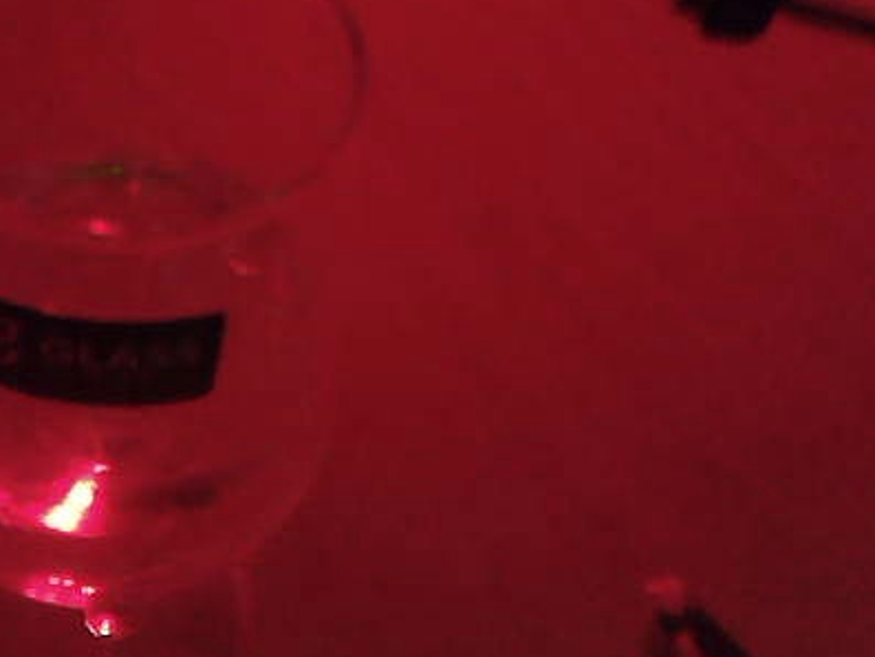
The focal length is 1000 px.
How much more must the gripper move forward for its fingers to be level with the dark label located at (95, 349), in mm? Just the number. 24
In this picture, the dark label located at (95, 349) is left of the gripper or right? left
